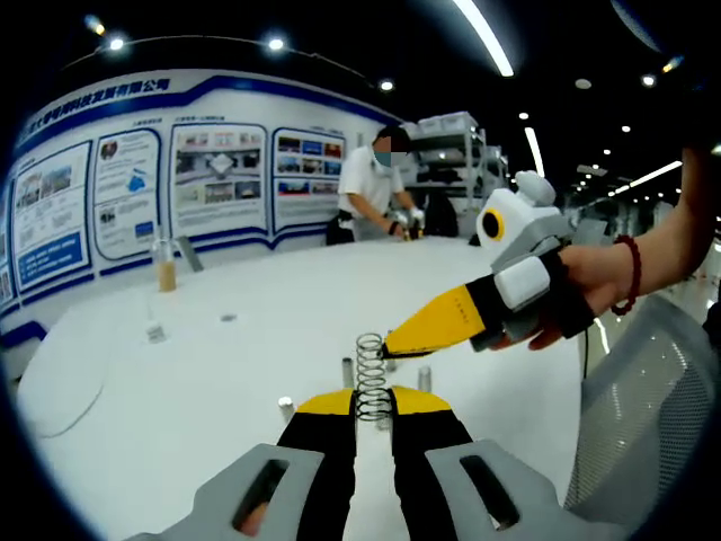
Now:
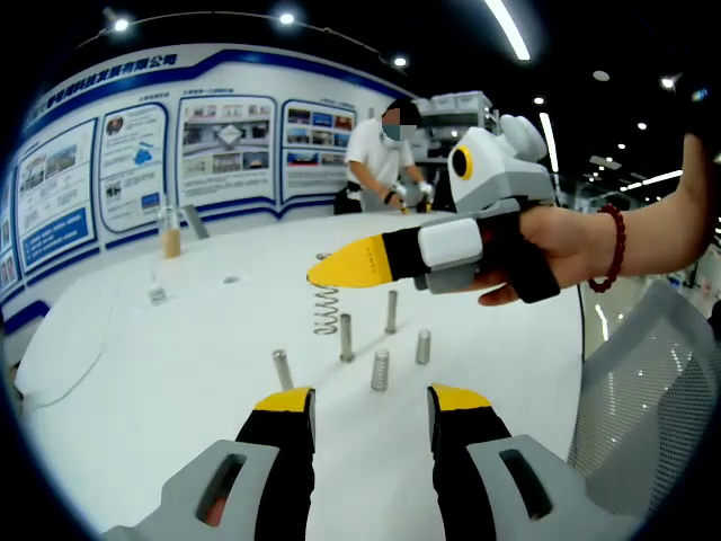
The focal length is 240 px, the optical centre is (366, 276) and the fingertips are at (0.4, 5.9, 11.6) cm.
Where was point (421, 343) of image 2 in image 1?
[422, 379]
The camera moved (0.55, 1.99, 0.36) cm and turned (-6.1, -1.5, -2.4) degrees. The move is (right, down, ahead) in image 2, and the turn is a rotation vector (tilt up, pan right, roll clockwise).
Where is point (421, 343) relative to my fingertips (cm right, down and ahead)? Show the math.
Same point in image 1: (422, 379)
Lens distortion: too large to triangulate
Depth ≈ 27.4 cm
Right of the camera ≈ 6.7 cm
Down from the camera ≈ 8.0 cm
Offset = (right, down, depth) - fingertips = (6.7, 8.0, 27.4) - (0.4, 5.9, 11.6) = (6.3, 2.1, 15.8) cm
If I closed now, would that point be between the fingertips? no
